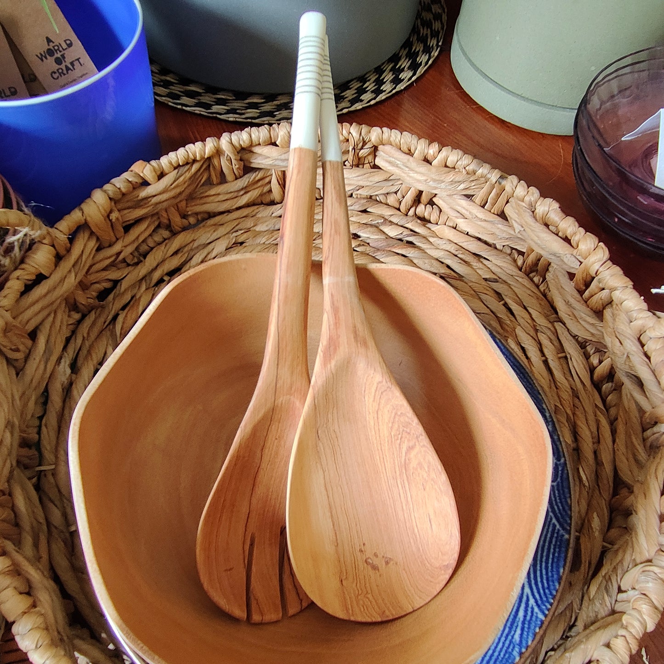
If you measured the wooden serving spoon near (275, 402) with a tape, what would you get along its longest side (cm)? No need to be exact. Answer in JSON.
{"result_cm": 27}
Find the depth of the wooden serving spoon near (275, 402). [cm] No need to be exact. Answer in JSON.
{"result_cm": 43}
